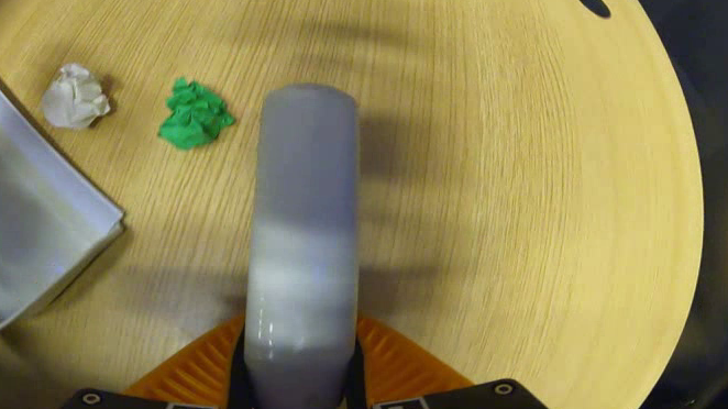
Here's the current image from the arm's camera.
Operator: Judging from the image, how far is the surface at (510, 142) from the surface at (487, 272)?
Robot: Roughly 83 mm
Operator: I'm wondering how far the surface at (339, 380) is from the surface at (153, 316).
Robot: Roughly 106 mm
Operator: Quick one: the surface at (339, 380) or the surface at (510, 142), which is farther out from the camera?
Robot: The surface at (510, 142)
